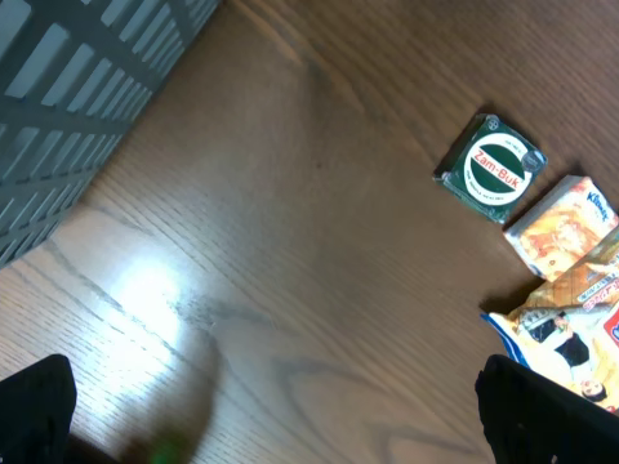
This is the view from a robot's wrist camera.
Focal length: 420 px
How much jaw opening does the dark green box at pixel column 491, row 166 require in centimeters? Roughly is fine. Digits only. 7
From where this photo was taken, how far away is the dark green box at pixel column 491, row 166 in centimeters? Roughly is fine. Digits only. 33
